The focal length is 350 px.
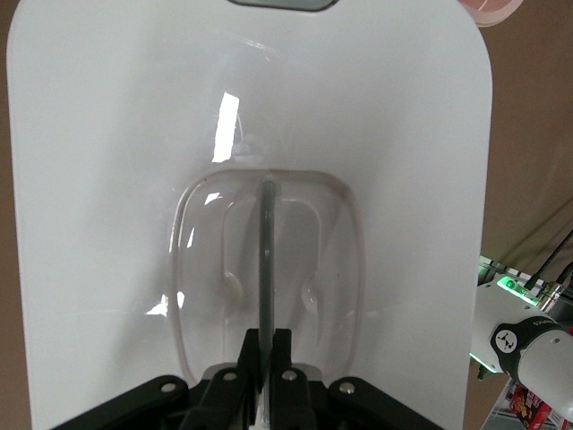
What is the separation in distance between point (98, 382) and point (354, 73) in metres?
0.200

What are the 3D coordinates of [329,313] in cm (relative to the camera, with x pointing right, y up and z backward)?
(2.3, -5.4, -19.8)

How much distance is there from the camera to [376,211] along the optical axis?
7.31 inches

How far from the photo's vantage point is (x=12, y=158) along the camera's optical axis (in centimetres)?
15.0

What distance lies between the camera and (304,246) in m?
0.191

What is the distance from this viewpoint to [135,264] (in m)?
0.177

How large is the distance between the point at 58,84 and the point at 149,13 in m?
0.050

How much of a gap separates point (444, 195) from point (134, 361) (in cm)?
18.5

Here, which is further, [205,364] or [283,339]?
[205,364]

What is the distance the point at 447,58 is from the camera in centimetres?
16.9

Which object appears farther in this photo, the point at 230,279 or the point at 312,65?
the point at 230,279

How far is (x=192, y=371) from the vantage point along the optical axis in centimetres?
19.0

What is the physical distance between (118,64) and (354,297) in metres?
0.165

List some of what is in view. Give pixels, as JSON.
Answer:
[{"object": "clear handle", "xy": [266, 260]}]

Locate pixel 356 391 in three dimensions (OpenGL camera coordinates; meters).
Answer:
(0.021, -0.053, -0.106)

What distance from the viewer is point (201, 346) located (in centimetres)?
18.9

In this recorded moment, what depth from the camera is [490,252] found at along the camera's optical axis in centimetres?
66.7

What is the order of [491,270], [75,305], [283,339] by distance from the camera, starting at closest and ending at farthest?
[283,339] → [75,305] → [491,270]
